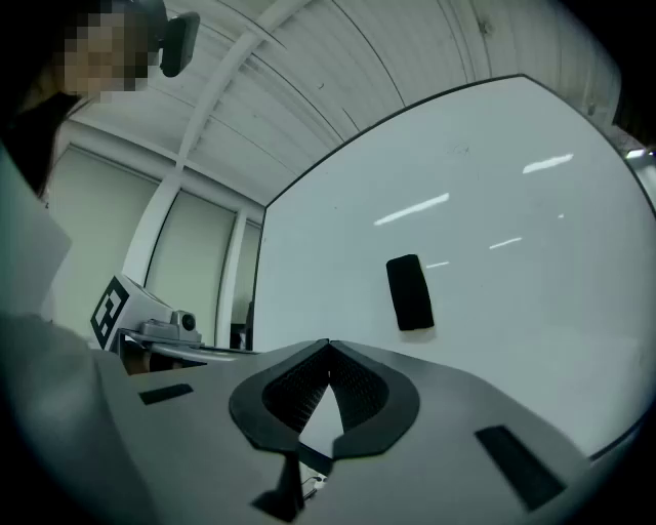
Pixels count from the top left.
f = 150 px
How far off is the spot at pixel column 351, row 391 from whoever took this picture in m? Digits only. 0.074
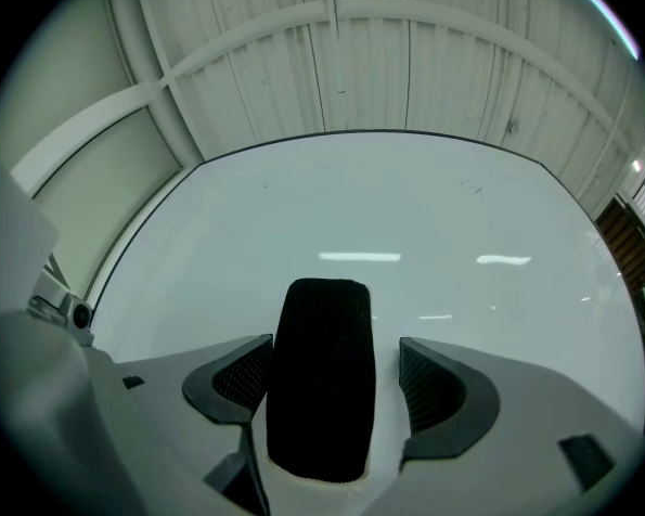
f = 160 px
How far off is the spot at pixel column 231, row 381 from whoever took this picture in m? Digits only. 0.061
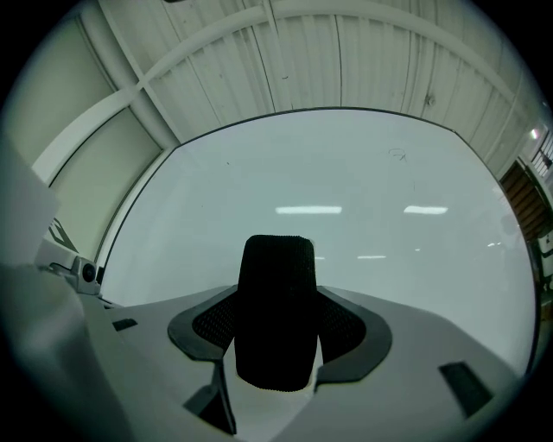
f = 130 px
How far off is the spot at pixel column 232, row 298 from whoever took this picture in m? Digits only. 0.081
